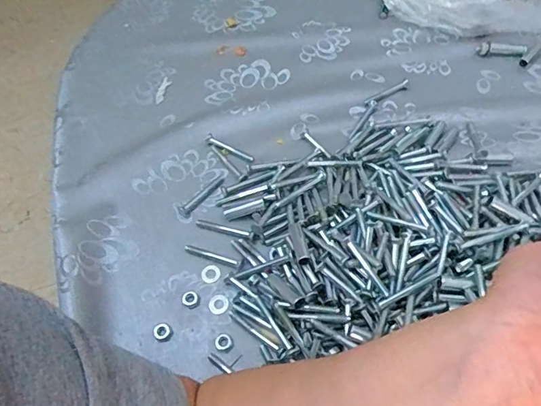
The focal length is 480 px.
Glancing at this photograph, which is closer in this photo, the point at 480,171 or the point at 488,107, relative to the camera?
the point at 480,171

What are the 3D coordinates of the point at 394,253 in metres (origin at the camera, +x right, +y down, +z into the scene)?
(0.101, 0.041, 0.389)

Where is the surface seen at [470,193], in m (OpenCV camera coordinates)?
(0.182, -0.008, 0.434)

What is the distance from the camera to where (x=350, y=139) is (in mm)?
480

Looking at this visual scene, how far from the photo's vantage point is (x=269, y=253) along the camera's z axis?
16.61 inches

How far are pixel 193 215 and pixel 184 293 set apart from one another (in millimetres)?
78

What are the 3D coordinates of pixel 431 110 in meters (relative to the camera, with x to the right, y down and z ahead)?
(0.172, -0.099, 0.509)

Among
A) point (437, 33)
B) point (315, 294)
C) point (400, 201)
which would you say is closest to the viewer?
point (315, 294)

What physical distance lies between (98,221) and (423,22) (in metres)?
0.440

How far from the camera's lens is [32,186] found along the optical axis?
4.563 ft

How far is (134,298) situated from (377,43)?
15.65 inches

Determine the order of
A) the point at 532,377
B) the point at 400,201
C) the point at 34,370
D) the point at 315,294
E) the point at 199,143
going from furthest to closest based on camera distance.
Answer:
the point at 199,143
the point at 400,201
the point at 315,294
the point at 34,370
the point at 532,377

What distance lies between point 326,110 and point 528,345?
0.365 meters

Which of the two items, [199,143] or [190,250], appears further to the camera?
[199,143]

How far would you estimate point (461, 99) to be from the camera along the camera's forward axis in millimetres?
516

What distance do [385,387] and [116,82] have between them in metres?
0.461

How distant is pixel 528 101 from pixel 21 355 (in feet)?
1.705

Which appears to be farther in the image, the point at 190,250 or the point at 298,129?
the point at 298,129

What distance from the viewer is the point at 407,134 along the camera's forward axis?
0.477m

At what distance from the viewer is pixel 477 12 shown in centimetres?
53.8

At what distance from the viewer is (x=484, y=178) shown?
0.447 meters

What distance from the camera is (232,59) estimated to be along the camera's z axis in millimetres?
565

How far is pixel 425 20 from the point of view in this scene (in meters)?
0.575
